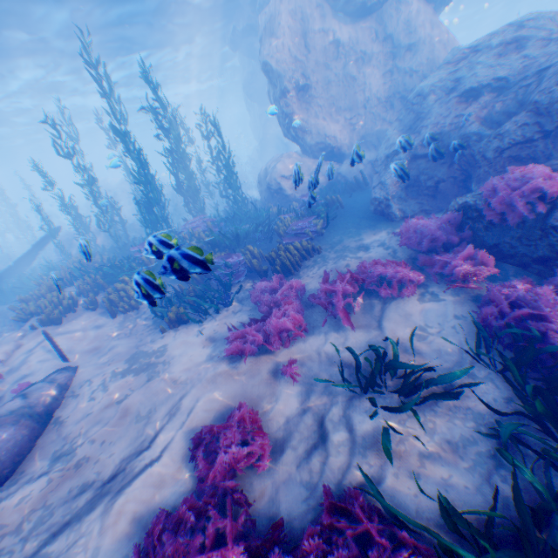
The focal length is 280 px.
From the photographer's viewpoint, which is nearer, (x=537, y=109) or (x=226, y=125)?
(x=537, y=109)

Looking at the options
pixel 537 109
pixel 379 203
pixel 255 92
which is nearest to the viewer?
pixel 537 109

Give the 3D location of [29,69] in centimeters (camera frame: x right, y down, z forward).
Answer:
(-1765, -1482, 1972)

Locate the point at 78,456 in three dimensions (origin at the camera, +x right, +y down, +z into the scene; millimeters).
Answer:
(-3353, 2974, 4676)

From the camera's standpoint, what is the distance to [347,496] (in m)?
3.02

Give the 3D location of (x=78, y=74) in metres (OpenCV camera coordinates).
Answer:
(-16.19, -16.55, 22.58)

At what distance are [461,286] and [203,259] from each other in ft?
16.1

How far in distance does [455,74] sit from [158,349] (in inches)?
501

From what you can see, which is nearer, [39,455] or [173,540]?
[173,540]

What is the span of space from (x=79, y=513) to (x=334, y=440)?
11.6 feet

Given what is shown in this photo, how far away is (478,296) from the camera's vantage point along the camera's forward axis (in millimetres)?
5223

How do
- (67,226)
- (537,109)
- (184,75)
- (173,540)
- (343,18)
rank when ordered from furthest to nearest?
1. (67,226)
2. (184,75)
3. (343,18)
4. (537,109)
5. (173,540)

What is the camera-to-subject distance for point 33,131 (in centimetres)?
3481

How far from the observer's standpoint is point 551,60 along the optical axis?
718 centimetres

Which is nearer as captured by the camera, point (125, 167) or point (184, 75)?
point (125, 167)

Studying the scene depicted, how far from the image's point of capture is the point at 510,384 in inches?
141

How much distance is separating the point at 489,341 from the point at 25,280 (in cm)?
1853

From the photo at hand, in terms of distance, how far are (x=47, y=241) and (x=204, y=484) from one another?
18.7m

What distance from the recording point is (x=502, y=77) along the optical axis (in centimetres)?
812

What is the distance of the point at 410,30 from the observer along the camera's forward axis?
41.3 feet

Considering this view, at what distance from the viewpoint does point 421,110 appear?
32.9 ft

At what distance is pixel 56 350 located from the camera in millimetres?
7285

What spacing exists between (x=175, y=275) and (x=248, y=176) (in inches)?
1186
